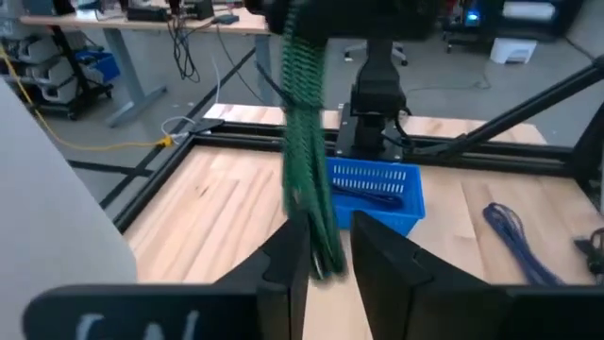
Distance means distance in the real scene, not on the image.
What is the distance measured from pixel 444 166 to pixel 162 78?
10.591ft

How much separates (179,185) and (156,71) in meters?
3.245

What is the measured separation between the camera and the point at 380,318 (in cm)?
7.7

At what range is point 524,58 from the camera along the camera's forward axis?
3156 millimetres

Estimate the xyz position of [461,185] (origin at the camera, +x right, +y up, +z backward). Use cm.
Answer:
(27.5, -2.2, -53.2)

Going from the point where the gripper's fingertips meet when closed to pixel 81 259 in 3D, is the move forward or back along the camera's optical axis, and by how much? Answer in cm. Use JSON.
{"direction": "forward", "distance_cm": 5.4}

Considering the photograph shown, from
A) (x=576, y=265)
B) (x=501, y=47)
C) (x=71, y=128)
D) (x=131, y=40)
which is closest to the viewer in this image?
(x=576, y=265)

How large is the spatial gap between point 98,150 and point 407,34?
2568 mm

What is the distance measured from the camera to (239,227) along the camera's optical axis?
47.6 cm

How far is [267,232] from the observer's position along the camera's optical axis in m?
0.466

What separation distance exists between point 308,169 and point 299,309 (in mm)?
49

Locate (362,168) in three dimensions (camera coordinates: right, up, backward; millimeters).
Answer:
(96, 7, -502)

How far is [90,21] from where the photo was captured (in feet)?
6.101

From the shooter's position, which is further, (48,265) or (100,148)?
(100,148)

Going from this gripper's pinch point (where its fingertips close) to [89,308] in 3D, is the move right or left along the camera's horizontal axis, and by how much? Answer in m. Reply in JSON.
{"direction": "left", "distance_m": 0.035}

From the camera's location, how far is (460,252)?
0.426 metres

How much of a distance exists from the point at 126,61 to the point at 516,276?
2.877 metres

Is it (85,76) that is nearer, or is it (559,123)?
(559,123)

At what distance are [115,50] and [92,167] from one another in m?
0.981

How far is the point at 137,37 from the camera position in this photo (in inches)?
160.59

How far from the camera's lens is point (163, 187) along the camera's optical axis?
553mm

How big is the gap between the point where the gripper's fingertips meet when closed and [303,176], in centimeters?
2.1

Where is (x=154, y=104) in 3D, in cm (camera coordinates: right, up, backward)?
(-134.8, 61.3, -272.8)

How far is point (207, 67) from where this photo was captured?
3238mm

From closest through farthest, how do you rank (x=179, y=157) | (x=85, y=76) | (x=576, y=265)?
(x=576, y=265)
(x=179, y=157)
(x=85, y=76)

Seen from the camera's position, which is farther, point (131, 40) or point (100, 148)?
point (131, 40)

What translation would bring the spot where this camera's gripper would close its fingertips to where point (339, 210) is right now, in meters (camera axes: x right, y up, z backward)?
(0.038, -0.033, -0.315)
